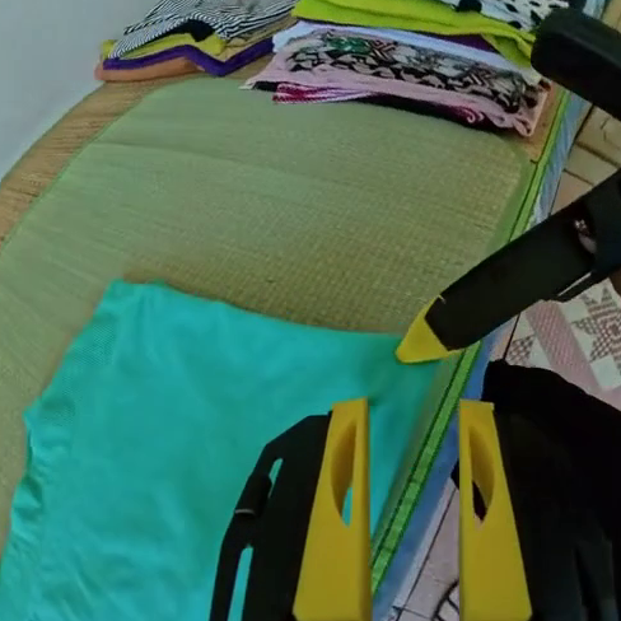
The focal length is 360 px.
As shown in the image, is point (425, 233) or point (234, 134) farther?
point (234, 134)

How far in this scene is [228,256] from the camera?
2.341 ft

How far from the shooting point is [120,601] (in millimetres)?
395

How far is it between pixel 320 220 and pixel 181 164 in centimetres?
43.1

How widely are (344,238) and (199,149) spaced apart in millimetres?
504

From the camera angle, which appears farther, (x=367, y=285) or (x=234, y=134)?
(x=234, y=134)

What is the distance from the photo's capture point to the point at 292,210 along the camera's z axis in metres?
0.749

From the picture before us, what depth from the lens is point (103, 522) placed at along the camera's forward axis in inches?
18.58

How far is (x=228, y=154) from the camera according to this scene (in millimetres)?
877

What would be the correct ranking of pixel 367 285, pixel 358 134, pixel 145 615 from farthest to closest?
pixel 358 134, pixel 367 285, pixel 145 615

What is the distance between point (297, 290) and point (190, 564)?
1.528 ft

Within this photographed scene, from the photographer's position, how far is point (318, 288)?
0.649 meters

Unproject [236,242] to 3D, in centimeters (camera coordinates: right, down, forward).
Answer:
(-14.8, -13.6, 72.8)

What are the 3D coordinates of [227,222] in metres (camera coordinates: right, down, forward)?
(-0.175, -0.185, 0.759)

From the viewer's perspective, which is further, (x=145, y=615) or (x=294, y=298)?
(x=294, y=298)

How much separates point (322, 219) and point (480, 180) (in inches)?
14.38

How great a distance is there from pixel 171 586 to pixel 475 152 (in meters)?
1.044

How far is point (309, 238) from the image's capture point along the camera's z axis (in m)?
0.707

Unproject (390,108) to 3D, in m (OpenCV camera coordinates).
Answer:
(0.174, -0.552, 0.909)

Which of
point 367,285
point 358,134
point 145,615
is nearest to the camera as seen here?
point 145,615

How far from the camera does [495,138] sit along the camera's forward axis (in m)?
0.828

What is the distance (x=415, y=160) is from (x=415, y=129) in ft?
0.440

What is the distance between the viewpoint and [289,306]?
640 millimetres
